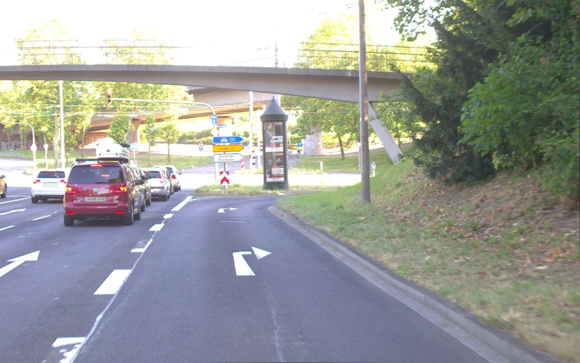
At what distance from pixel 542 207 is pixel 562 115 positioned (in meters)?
1.86

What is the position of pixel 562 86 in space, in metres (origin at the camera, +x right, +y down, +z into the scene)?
(4.69, -1.54, 17.70)

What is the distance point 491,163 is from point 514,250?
9.36 metres

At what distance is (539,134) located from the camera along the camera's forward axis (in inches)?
765

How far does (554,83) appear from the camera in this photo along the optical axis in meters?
18.4

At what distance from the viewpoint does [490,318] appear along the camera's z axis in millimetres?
9020

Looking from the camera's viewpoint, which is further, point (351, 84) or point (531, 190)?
point (351, 84)

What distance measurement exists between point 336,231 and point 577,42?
6059 mm

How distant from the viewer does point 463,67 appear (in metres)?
23.9

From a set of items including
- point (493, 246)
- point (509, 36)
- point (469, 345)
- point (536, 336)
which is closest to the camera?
point (536, 336)

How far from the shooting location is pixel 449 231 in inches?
718

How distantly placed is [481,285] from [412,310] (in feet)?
3.60

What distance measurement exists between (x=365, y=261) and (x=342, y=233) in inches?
152

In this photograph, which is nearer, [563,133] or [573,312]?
[573,312]

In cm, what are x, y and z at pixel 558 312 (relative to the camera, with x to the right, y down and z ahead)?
(237, 117, 907)

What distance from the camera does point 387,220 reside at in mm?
22953

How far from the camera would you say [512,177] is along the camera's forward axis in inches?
890

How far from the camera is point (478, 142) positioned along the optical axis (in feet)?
77.1

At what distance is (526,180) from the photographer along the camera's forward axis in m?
21.0

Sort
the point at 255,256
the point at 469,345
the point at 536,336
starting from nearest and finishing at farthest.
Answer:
the point at 536,336 < the point at 469,345 < the point at 255,256

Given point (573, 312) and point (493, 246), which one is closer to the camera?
point (573, 312)

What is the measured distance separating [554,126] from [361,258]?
4.68 meters

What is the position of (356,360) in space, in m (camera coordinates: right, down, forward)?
(0.54, 1.42, 8.10)
